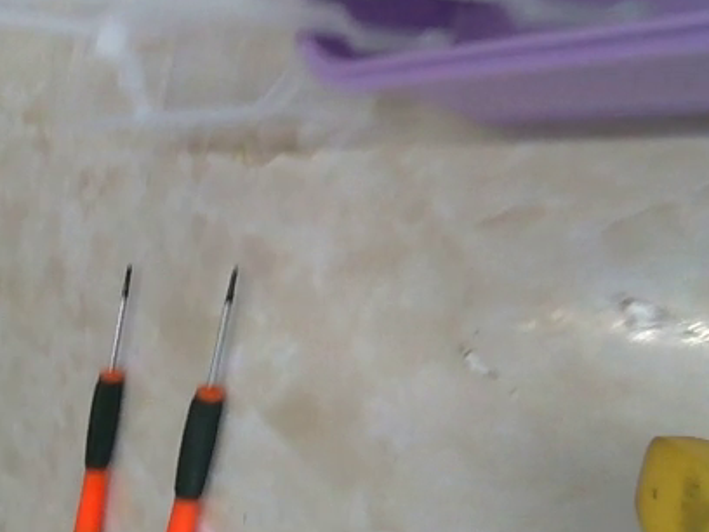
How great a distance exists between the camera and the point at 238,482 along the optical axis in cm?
27.5

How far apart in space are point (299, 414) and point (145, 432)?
0.316 feet

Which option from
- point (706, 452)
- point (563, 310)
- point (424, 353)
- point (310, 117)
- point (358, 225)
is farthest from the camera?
point (310, 117)

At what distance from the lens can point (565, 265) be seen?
0.204 m

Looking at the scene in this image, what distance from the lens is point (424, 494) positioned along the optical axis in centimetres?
22.5

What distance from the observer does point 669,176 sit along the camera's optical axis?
0.190 m

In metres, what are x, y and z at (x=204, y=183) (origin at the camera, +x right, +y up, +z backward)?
(-0.069, 0.038, -0.308)

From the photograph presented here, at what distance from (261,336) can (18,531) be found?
0.699 feet

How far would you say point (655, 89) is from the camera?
0.510ft

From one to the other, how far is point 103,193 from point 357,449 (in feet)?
0.674

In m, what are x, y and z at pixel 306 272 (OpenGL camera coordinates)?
(-0.019, -0.002, -0.265)

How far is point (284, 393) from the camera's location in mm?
265

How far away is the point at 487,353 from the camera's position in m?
0.217

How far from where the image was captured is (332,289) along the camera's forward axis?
25.6 centimetres

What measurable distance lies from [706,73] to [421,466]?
0.144 meters

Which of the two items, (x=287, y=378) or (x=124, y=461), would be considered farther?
(x=124, y=461)

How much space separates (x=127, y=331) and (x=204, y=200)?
0.259 feet

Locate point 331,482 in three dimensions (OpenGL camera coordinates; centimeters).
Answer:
(-0.9, -7.6, -24.8)

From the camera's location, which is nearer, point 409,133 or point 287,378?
point 409,133

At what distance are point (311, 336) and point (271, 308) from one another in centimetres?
2.4

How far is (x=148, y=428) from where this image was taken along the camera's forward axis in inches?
12.34

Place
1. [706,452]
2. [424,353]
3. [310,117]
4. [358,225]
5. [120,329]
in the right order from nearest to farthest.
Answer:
[706,452]
[424,353]
[358,225]
[310,117]
[120,329]

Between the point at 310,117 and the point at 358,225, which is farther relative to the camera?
the point at 310,117
